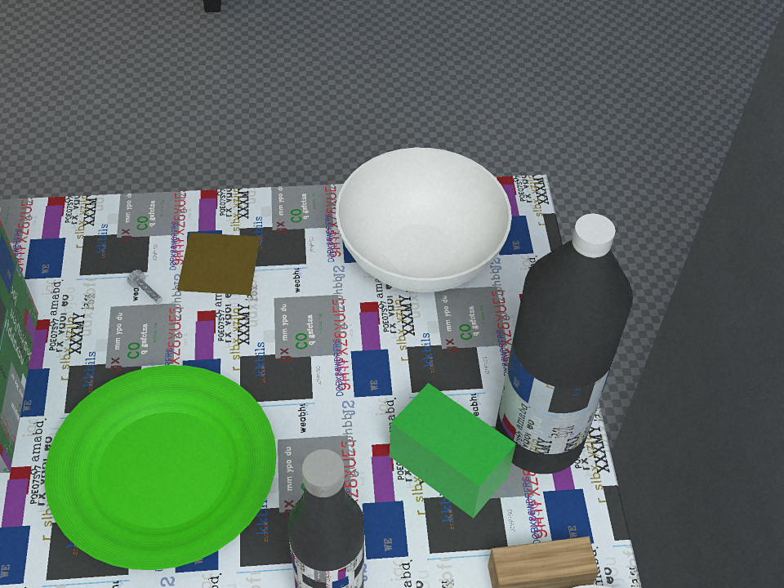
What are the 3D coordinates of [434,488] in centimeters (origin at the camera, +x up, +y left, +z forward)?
(-18.4, -4.0, 102.5)

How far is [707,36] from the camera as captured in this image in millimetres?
2653

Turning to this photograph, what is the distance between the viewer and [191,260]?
1.177 meters

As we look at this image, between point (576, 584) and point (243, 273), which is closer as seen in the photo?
point (576, 584)

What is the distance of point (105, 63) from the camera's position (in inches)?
100.05

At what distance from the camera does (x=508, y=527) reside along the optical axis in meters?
1.005

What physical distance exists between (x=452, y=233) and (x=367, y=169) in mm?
119

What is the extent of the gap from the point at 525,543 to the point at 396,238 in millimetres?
376

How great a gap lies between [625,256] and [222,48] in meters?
1.075

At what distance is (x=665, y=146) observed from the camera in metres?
2.424

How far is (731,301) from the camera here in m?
1.299

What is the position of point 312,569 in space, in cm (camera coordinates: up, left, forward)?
(-21.7, 6.3, 85.6)

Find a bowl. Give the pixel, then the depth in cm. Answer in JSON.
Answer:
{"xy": [423, 218], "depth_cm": 122.0}

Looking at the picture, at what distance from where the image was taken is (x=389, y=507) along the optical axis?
101.4 cm

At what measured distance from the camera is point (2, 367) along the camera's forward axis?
100.8cm

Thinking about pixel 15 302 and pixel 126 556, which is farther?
pixel 15 302

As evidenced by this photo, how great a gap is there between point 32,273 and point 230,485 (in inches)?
13.55

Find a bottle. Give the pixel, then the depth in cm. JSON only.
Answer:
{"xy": [326, 527], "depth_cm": 81.7}

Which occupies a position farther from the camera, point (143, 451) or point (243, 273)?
point (243, 273)
